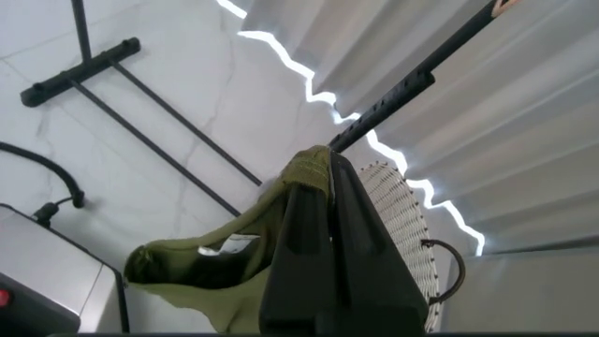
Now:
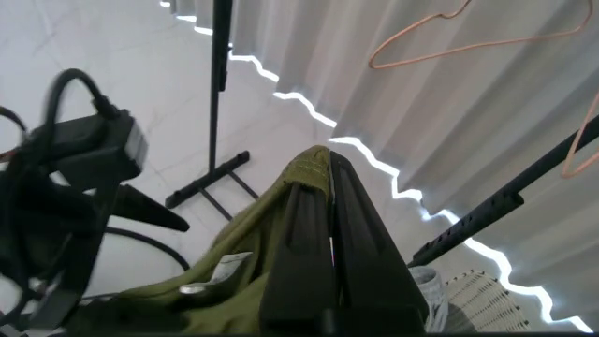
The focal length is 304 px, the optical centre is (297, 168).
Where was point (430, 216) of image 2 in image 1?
[342, 119]
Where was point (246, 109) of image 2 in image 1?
out of view
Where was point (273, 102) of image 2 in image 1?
out of view
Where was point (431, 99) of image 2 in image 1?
out of view
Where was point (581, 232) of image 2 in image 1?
[465, 130]
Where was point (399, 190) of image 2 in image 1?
[313, 93]
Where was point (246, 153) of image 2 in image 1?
[135, 40]
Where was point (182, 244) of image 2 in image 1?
[55, 151]
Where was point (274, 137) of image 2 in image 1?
[172, 24]
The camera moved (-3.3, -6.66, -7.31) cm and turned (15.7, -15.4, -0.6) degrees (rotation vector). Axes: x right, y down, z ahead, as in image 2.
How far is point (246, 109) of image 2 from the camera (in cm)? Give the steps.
In image 1: out of view, so can't triangulate
Estimated depth ~ 153.5 cm
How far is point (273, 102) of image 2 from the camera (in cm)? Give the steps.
In image 1: out of view, so can't triangulate
Estimated depth ~ 162.5 cm
